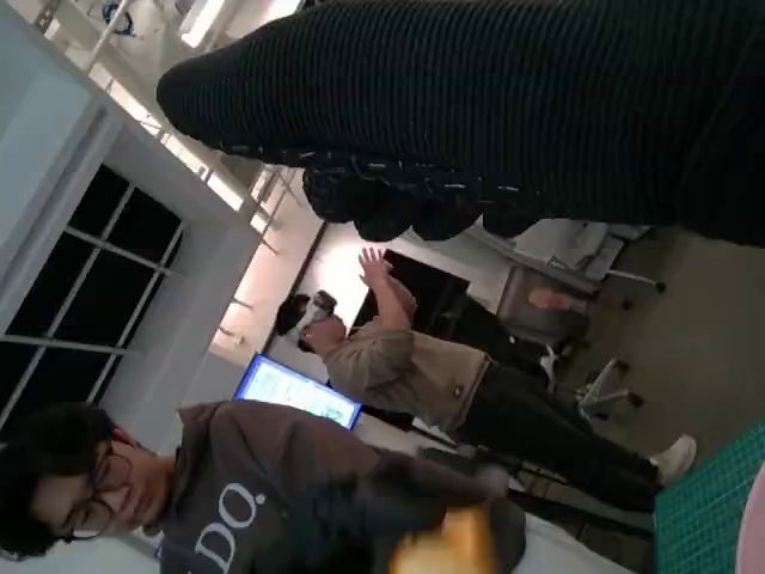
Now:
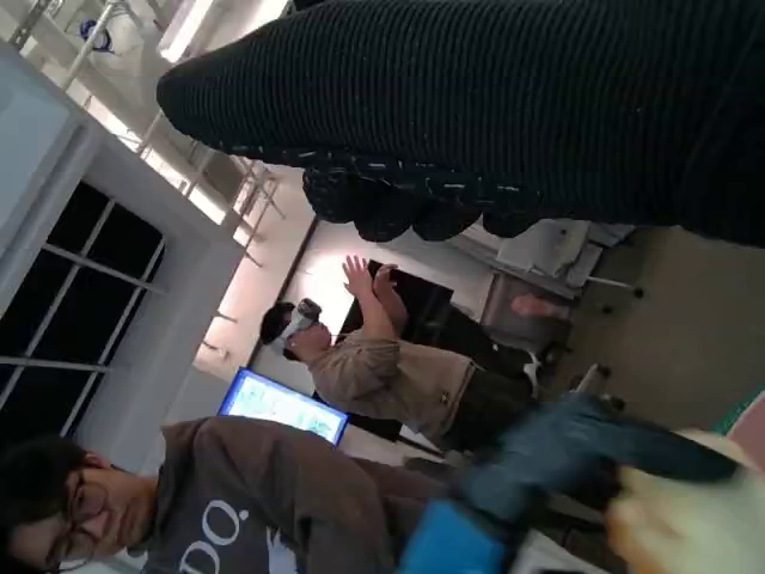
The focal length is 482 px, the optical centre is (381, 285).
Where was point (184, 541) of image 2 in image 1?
[200, 522]
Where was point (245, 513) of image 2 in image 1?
[262, 497]
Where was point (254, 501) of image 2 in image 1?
[270, 486]
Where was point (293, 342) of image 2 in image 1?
[308, 333]
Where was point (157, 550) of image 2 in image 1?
[172, 530]
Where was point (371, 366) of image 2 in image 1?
[385, 356]
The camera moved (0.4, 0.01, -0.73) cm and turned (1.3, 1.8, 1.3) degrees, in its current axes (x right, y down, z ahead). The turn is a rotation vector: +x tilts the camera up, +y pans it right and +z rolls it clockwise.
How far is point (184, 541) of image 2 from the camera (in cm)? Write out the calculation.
Same point in image 1: (200, 522)
Lens distortion: small
Corrected for the turn = (200, 522) rotated by (-1.3, -1.8, -1.3) degrees = (186, 543)
Shift in x = 186 - 184 = 2 px, too small to triangulate
Depth: about 69.1 cm
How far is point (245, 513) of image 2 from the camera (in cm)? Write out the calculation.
Same point in image 1: (262, 497)
Lens distortion: small
Corrected for the turn = (262, 497) rotated by (-1.3, -1.8, -1.3) degrees = (250, 515)
Shift in x = 250 - 245 = 5 px, too small to triangulate
Depth: about 67.2 cm
